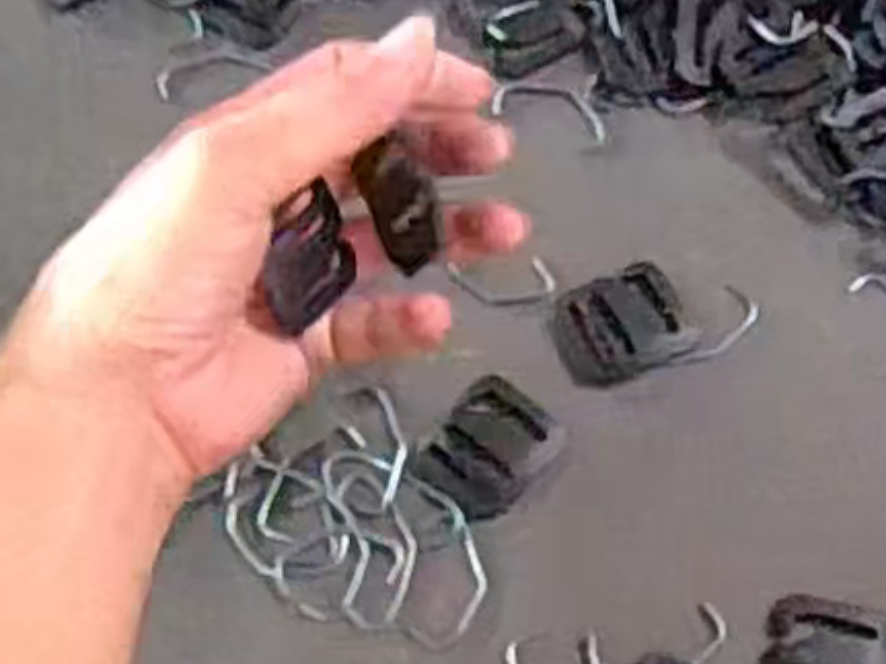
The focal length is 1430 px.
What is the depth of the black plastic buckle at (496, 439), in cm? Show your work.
Edge pixels: (532, 399), (445, 498)
Physical span ≈ 3.5 cm
Span in pixels = sqrt((532 - 445)^2 + (498 - 399)^2) = 132 px
Depth = focal length * physical span / span in pixels = 1430 * 3.5 / 132 = 37.9 cm
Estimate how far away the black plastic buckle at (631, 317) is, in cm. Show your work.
Edge pixels: (557, 352), (680, 299)
Physical span ≈ 3.7 cm
Span in pixels = sqrt((680 - 557)^2 + (352 - 299)^2) = 134 px
Depth = focal length * physical span / span in pixels = 1430 * 3.7 / 134 = 39.5 cm
